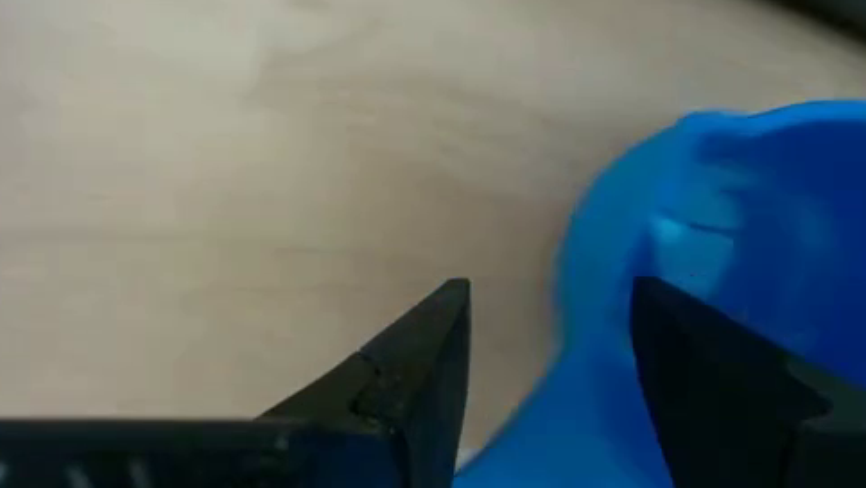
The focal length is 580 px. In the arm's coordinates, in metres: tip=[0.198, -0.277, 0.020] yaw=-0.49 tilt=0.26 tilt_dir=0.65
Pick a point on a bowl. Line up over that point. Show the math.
Bowl: at (813, 250)
Going straight down, the gripper lands at: (532, 277)
Error right in the picture ≈ 0.056 m
Error up in the picture ≈ 0.008 m
Picture right, in the arm's axes = (cos(yaw), sin(yaw)) = (cos(-0.49), sin(-0.49)) = (0.882, -0.471)
Picture up, in the arm's axes = (-sin(yaw), cos(yaw)) = (0.471, 0.882)
Move = error right * picture right + error up * picture up = 0.056 * (0.882, -0.471) + 0.008 * (0.471, 0.882) = (0.053, -0.019) m
Target = tip + move = (0.198, -0.277) + (0.053, -0.019) = (0.251, -0.296) m
Distance to move = sqrt(0.053^2 + (-0.019)^2) = 0.056 m
Lined up to begin with (within 0.02 m)? 0.056 >= 0.02, so no
